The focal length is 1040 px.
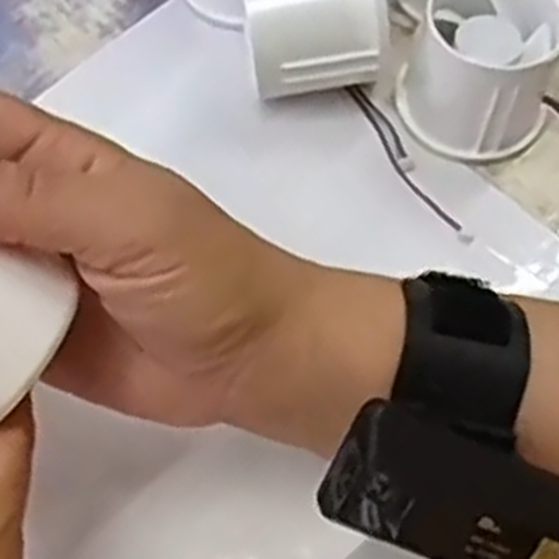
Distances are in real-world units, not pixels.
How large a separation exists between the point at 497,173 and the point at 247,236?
15.5cm

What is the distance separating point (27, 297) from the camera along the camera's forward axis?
0.252 metres

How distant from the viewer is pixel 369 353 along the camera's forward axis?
285 millimetres

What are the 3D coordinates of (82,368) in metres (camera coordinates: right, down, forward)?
(-0.056, 0.025, 0.291)

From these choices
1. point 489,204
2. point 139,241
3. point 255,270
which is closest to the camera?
point 139,241

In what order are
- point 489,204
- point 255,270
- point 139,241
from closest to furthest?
point 139,241, point 255,270, point 489,204

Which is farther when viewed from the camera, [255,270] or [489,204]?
[489,204]

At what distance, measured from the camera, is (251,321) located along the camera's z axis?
0.894ft

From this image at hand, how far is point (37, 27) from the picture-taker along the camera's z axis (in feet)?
1.425

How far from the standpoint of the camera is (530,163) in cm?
40.9

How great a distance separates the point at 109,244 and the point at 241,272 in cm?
3.9

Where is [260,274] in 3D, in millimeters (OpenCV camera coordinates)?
(-5, -1, 278)

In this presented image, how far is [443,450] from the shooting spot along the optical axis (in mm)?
260

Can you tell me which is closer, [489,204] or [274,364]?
[274,364]

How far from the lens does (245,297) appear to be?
0.271 m

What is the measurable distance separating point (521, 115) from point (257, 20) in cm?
10.8

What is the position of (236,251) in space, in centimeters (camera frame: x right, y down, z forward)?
(-1.2, -0.7, 27.6)

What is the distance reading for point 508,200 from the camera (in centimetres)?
39.9

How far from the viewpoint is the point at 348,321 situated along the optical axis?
29.0 centimetres

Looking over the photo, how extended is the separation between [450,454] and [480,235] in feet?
0.477

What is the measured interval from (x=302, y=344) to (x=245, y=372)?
17 millimetres

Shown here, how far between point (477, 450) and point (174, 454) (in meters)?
0.120
